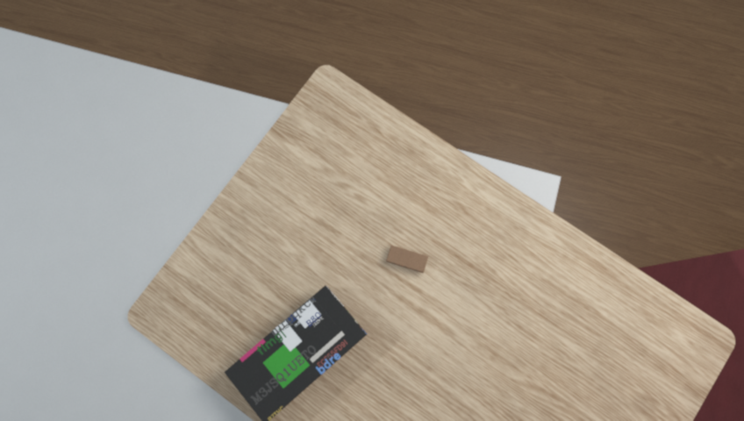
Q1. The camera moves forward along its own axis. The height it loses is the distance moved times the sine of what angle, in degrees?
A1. 79

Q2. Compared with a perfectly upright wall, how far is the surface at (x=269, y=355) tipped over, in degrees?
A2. 90

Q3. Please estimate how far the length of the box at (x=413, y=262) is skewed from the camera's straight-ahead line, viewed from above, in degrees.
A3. 70

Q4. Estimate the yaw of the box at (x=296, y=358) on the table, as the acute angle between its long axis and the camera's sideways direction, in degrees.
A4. 41

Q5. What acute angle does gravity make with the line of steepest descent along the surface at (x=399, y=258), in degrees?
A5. 90

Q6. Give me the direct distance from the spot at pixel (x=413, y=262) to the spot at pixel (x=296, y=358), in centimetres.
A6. 18.8

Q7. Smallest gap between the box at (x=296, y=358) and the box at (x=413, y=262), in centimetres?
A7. 7.9

